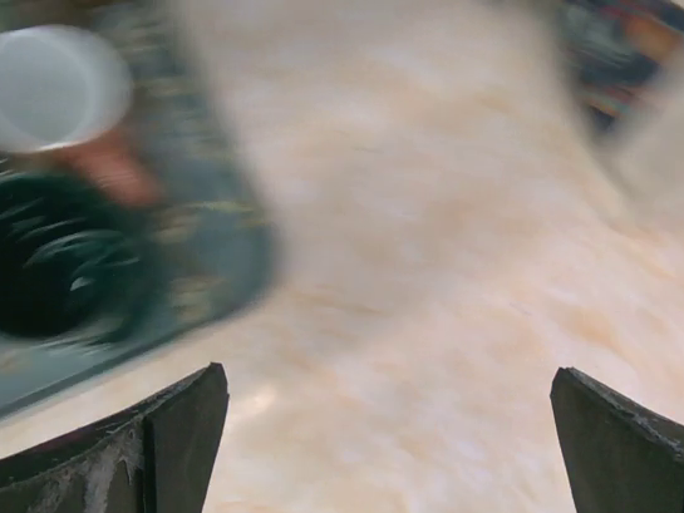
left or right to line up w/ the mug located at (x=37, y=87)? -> left
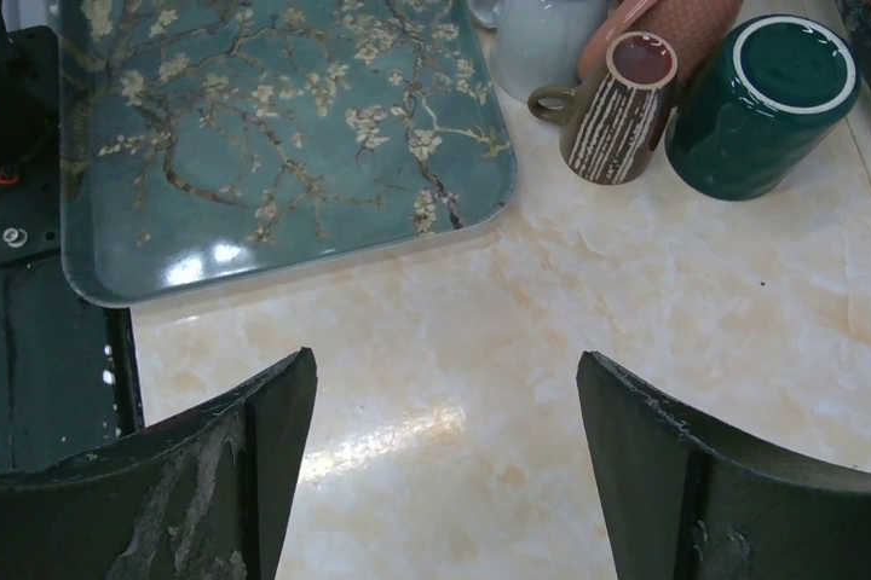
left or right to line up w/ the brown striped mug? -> right
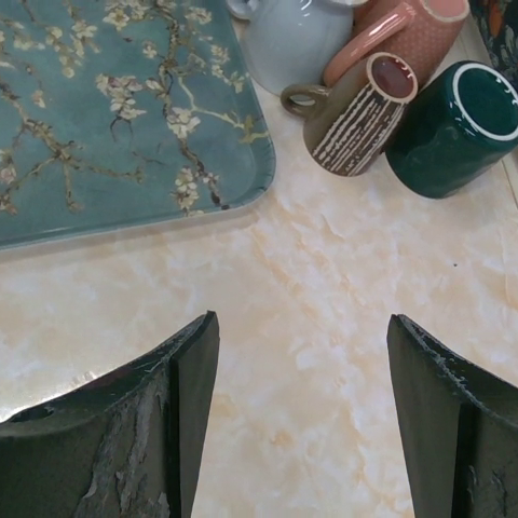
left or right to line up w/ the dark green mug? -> right
